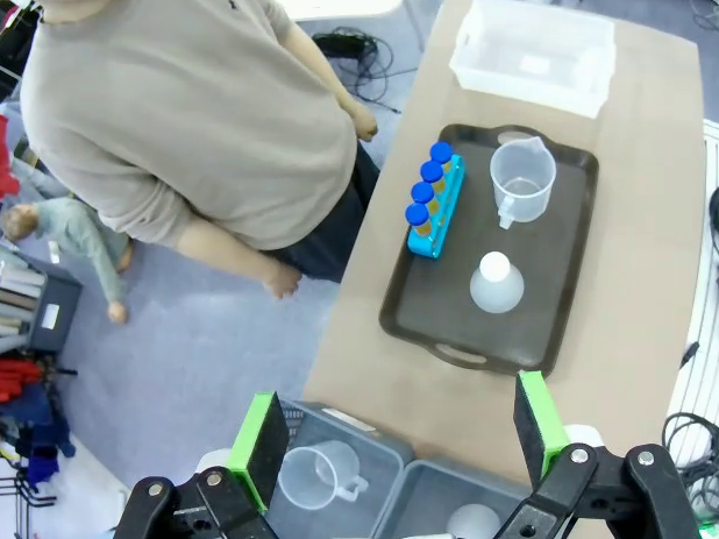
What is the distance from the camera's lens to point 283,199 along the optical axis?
715 millimetres

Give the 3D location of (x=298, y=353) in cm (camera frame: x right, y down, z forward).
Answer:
(-25.4, 34.8, 172.6)

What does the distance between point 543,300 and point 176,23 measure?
66.1 centimetres

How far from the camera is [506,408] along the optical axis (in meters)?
0.604

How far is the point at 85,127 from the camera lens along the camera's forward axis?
1.400 feet

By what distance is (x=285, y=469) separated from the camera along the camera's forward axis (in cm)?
57.6

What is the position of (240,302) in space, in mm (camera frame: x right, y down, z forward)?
(-548, 149, 1892)

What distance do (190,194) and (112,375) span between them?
2.011 metres

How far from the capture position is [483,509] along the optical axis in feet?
1.821

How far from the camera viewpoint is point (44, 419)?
1.898 meters

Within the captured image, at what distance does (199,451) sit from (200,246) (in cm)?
149.7

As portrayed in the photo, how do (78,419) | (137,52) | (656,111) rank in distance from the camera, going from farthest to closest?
(78,419)
(656,111)
(137,52)

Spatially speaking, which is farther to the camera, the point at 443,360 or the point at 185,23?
the point at 443,360

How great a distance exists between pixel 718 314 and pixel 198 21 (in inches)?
40.01

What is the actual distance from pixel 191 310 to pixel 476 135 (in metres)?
1.699

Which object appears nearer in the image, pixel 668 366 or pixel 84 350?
pixel 668 366

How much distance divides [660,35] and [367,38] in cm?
158.9

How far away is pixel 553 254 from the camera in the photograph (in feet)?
2.071

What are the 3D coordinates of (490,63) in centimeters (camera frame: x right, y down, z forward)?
(25.9, -40.9, 74.6)

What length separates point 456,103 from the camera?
75.9 cm

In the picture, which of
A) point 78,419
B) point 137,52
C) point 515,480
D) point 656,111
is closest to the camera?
point 137,52

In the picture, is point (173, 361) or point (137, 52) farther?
point (173, 361)

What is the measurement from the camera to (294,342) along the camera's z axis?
1744 millimetres
